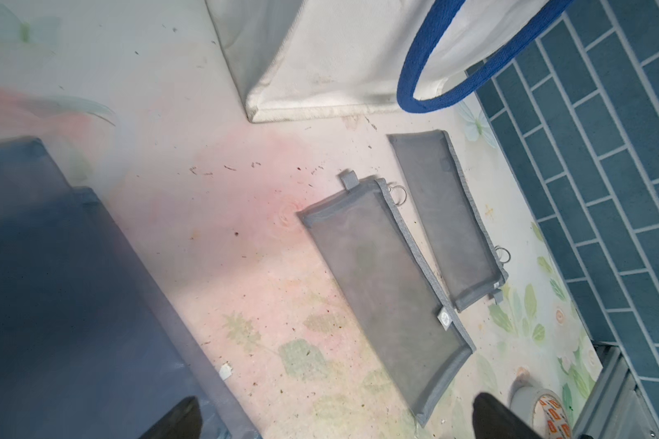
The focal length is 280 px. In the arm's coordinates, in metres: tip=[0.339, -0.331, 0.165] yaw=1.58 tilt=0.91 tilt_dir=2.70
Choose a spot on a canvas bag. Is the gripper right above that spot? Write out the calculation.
Canvas bag: at (317, 38)
Spot straight below the gripper: (245, 366)
Gap right in the picture ~ 0.013 m
Gap up in the picture ~ 0.230 m
Picture right, in the arm's axes = (cos(yaw), sin(yaw)) = (cos(1.58), sin(1.58)) = (-0.009, 1.000)
Picture up, in the arm's axes = (-sin(yaw), cos(yaw)) = (-1.000, -0.009)
Move = gap right * picture right + gap up * picture up = 0.013 * (-0.009, 1.000) + 0.230 * (-1.000, -0.009) = (-0.230, 0.011) m
Target = tip + move = (0.339, -0.331) + (-0.230, 0.011) = (0.109, -0.320) m
Length of the move = sqrt((-0.230)**2 + 0.011**2) = 0.230 m
Lined up (within 0.02 m)? 0.230 >= 0.02, so no
